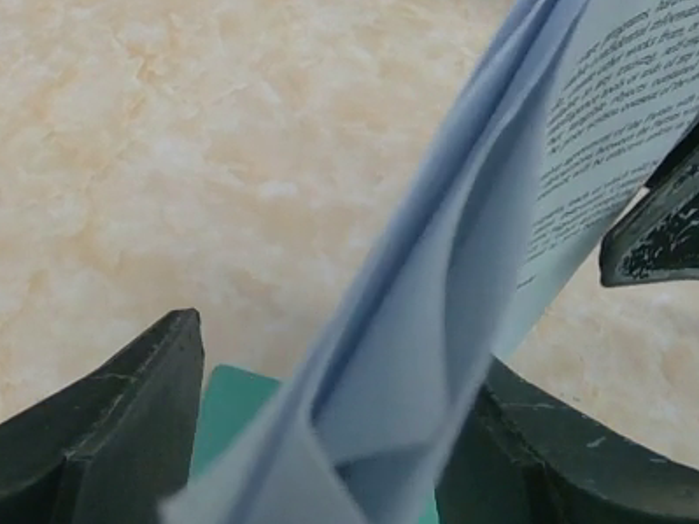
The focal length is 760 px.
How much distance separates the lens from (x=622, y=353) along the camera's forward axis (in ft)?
1.36

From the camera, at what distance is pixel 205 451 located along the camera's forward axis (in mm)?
338

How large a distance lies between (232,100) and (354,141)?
8.4 centimetres

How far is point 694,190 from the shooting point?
192 millimetres

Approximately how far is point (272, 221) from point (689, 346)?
9.43 inches

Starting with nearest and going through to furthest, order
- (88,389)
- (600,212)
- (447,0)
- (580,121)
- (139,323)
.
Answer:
(88,389) < (580,121) < (600,212) < (139,323) < (447,0)

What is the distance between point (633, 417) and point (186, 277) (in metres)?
0.24

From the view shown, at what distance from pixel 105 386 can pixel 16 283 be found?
304mm

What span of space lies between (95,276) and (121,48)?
193 mm

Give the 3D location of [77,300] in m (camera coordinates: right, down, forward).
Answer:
(-0.137, 0.019, 0.374)

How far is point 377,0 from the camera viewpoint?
0.58 metres

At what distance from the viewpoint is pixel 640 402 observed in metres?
0.40

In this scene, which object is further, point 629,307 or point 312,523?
point 629,307

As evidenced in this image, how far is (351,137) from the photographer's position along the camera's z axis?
1.587 ft

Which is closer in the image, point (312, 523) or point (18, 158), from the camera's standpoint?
point (312, 523)

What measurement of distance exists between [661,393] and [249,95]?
11.85 inches

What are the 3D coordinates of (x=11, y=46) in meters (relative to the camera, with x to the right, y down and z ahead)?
(-0.225, -0.143, 0.483)

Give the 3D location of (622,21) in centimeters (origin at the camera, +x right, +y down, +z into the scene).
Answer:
(4.2, -3.7, 11.8)

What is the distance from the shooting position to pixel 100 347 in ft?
1.18

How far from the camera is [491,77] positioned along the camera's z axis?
10.4 cm

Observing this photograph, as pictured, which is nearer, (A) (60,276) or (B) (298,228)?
(A) (60,276)

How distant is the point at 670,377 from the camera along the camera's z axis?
41.0 cm

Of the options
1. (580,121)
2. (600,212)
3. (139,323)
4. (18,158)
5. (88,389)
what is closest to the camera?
(88,389)
